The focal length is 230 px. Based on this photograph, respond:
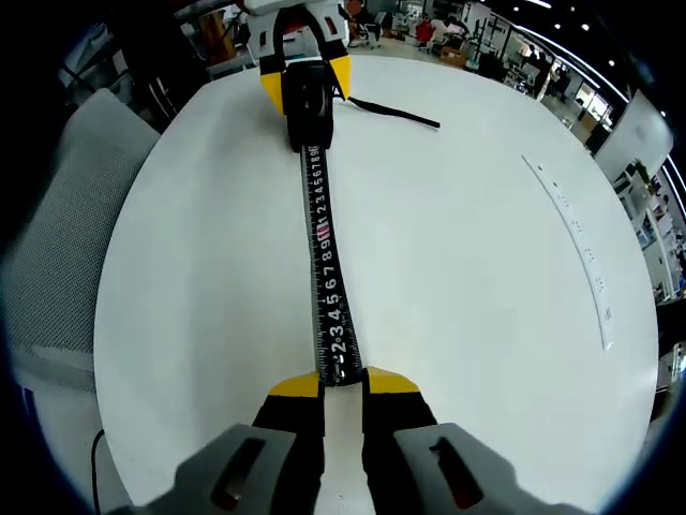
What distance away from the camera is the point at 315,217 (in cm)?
16.4

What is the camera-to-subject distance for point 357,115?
9.33 inches

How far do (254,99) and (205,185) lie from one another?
0.200m

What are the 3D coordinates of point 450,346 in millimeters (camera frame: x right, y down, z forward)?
(69, 54, 133)

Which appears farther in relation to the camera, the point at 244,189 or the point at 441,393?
the point at 244,189

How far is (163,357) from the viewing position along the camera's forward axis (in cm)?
11.9

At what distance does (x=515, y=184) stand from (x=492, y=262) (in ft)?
0.432

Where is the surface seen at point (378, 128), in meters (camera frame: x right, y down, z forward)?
(0.037, -0.156, 0.225)

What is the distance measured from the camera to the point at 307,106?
0.512 ft

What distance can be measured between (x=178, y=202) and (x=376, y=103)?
0.276m

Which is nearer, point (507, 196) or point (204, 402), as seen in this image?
point (204, 402)

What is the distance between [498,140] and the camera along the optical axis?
9.61 inches

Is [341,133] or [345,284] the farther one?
[341,133]

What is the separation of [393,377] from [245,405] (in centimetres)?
9.5

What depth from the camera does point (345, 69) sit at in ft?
0.508

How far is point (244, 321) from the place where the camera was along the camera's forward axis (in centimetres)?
13.6

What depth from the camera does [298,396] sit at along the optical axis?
7.6 cm

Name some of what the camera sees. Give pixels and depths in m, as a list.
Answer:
- blade (326, 247): 0.153 m
